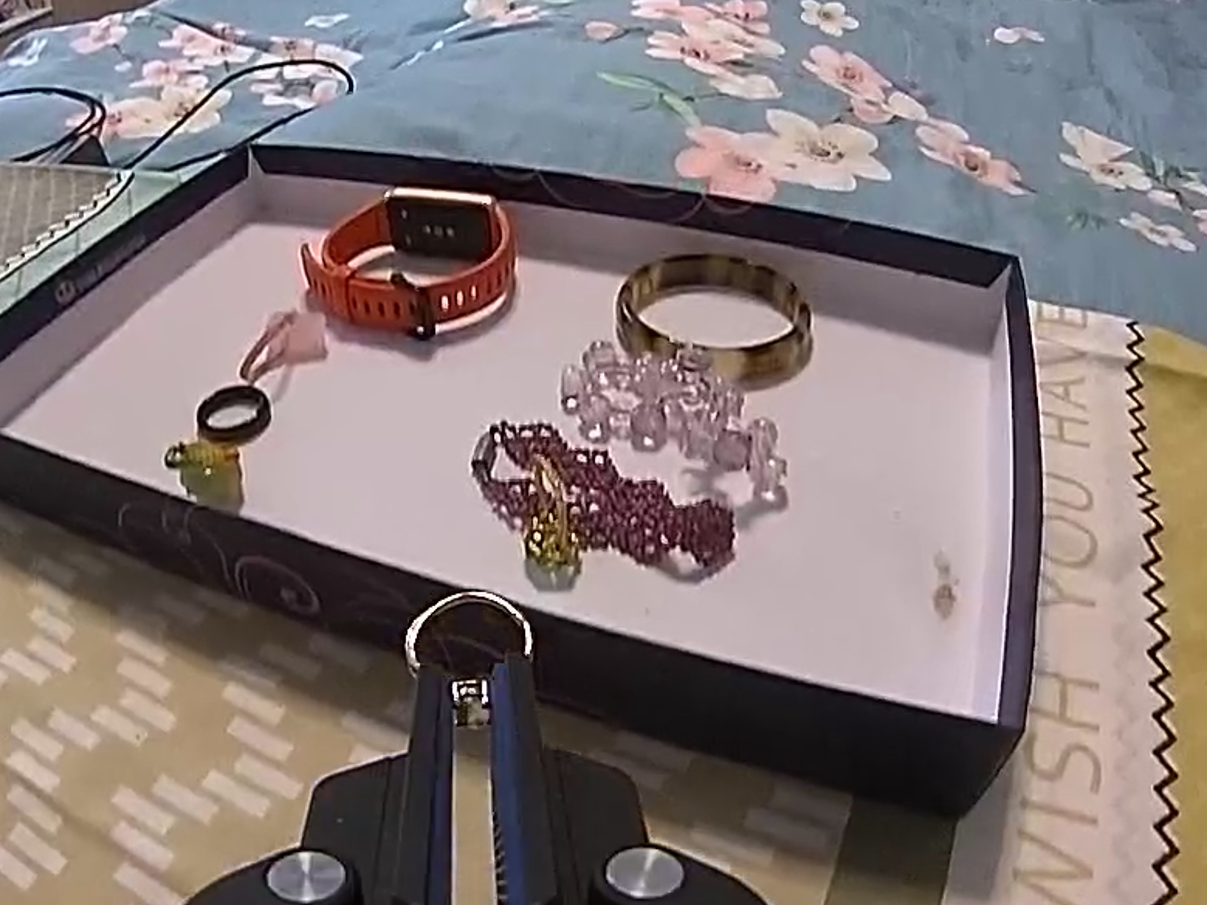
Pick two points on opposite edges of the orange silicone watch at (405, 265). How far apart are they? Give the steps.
True span ≈ 7.1 cm
Endpoints: (320, 304), (508, 219)
Span in pixels = √((508 - 320)² + (304 - 219)²) = 206 px
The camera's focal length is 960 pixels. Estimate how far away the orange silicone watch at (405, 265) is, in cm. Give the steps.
Depth = focal length × true span / span in pixels = 960 × 7.1 / 206 = 33.1 cm
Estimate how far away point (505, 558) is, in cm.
22.6
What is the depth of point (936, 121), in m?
0.654
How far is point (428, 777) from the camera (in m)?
0.096
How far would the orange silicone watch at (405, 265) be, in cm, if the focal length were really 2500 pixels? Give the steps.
Depth = focal length × true span / span in pixels = 2500 × 7.1 / 206 = 86.2 cm
